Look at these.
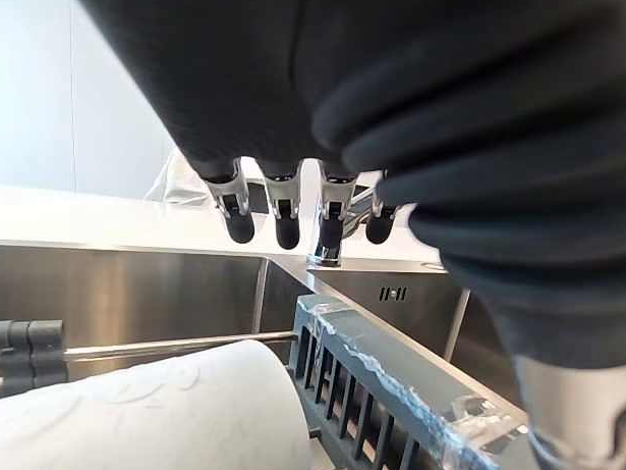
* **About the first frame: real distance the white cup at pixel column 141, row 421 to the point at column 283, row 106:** 10.5 cm.
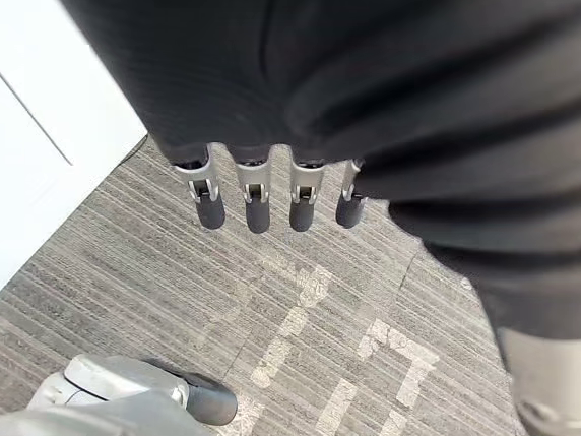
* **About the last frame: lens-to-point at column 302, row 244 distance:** 63.1 cm.
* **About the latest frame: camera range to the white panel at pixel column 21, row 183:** 42.6 cm.
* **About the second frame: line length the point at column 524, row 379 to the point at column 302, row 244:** 54.9 cm.
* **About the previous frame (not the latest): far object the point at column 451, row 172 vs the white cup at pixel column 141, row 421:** The white cup at pixel column 141, row 421.
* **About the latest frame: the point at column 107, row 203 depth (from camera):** 57.9 cm.
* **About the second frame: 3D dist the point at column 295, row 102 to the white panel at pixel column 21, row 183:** 51.0 cm.
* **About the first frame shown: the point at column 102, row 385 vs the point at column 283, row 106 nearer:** The point at column 283, row 106.
